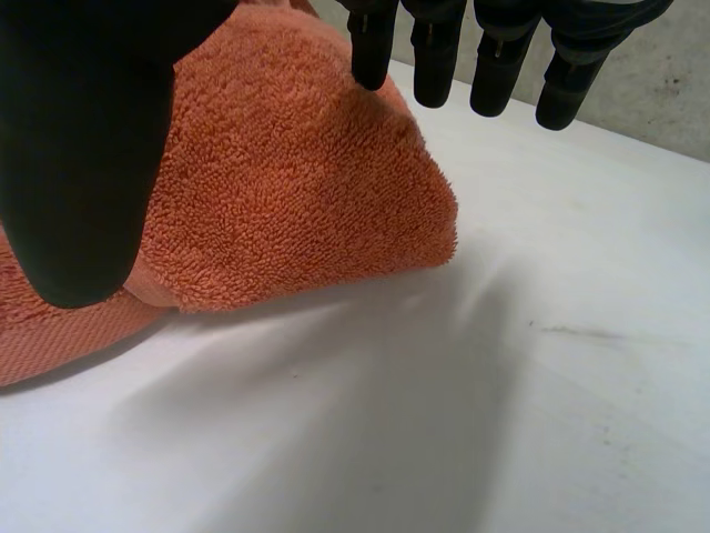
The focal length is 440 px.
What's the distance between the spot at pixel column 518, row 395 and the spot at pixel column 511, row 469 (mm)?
~32 mm.

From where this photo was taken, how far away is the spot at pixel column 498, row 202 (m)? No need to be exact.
~0.31 m.

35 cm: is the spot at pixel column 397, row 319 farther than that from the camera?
Nope.

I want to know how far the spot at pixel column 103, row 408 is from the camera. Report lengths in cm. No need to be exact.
~15 cm.

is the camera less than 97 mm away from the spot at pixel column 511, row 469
Nope.

